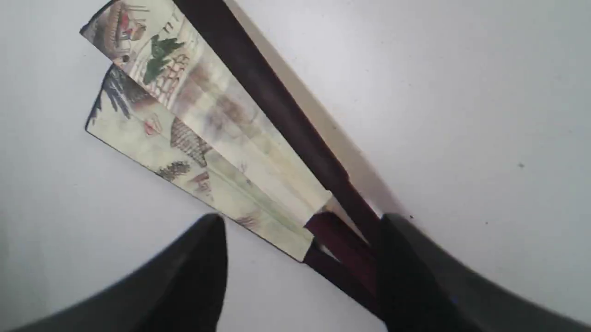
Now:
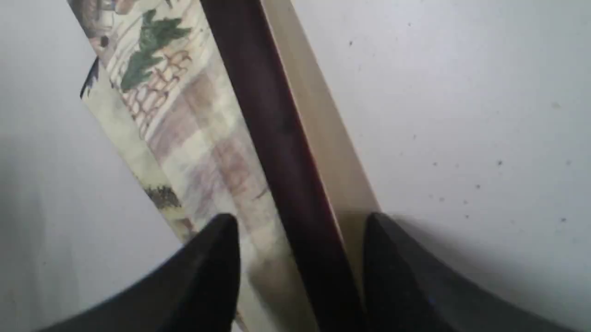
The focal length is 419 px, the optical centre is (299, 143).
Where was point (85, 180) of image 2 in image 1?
[65, 163]
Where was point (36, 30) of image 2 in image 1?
[20, 47]
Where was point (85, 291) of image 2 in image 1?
[59, 254]
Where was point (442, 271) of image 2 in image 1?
on the gripper
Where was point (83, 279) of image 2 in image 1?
[57, 244]
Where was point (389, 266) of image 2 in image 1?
on the gripper
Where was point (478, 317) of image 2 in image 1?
on the gripper
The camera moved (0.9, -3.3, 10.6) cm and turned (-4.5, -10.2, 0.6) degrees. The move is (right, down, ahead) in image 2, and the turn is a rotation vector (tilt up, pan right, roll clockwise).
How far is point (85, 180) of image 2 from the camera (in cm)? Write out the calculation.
Match in image 1: (65, 163)
Lens distortion: small
Corrected for the turn = (65, 163) rotated by (4.5, 10.2, -0.6) degrees = (155, 132)
Disparity in x = 155 - 85 = 70 px
Pixels from centre = 155 - 299 = -144 px
Depth = (focal length * move right - pixels from centre * move ahead) / disparity = (419 * 0.9 - (-144) * 10.6) / 70 = (377.1 - (-1526.4)) / 70 = 1903.5 / 70 = 27.2 cm
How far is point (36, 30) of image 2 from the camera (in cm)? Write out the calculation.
Match in image 1: (20, 47)
Lens distortion: small
Corrected for the turn = (20, 47) rotated by (4.5, 10.2, -0.6) degrees = (112, 25)
Disparity in x = 112 - 36 = 76 px
Pixels from centre = 112 - 299 = -187 px
Depth = (focal length * move right - pixels from centre * move ahead) / disparity = (419 * 0.9 - (-187) * 10.6) / 76 = (377.1 - (-1982.2)) / 76 = 2359.3 / 76 = 31.0 cm
